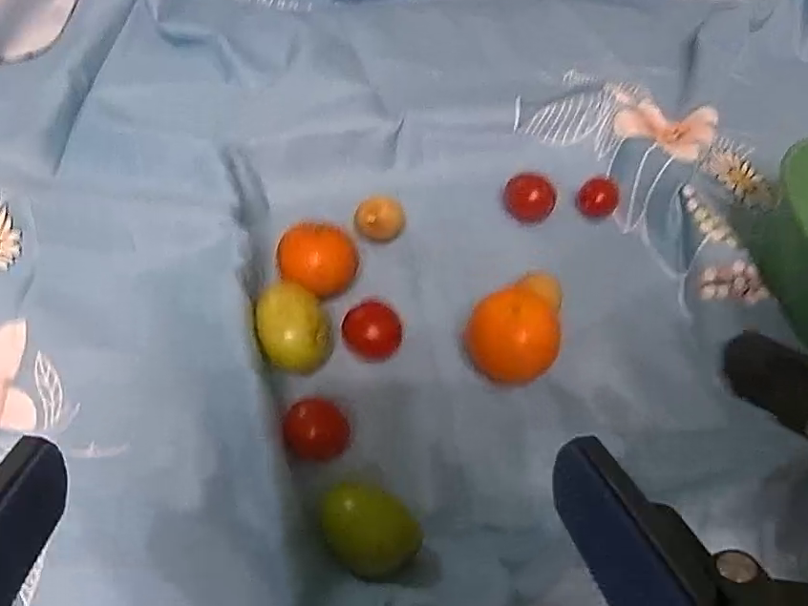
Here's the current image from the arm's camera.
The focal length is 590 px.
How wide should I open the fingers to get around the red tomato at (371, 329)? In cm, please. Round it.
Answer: 3 cm
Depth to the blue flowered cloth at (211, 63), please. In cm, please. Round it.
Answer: 46 cm
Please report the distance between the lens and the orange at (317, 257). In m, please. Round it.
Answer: 0.29 m
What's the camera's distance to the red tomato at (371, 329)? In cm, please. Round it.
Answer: 27 cm
